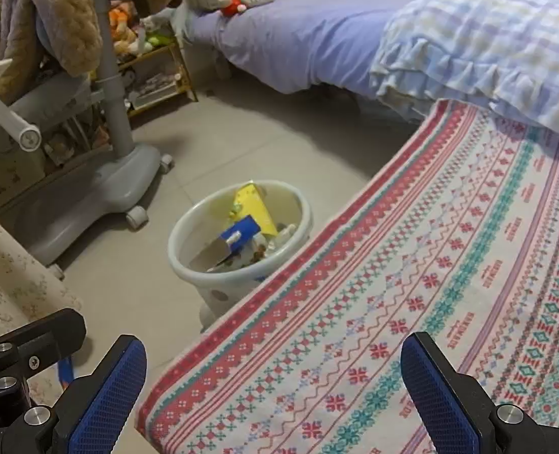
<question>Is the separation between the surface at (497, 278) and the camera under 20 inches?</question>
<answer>yes</answer>
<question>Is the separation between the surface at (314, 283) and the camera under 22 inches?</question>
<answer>yes</answer>
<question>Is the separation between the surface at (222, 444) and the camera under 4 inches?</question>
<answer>no</answer>
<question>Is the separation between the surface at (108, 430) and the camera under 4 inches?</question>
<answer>yes</answer>
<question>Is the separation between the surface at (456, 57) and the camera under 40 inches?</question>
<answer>yes</answer>
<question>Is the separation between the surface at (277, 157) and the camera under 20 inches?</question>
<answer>no</answer>
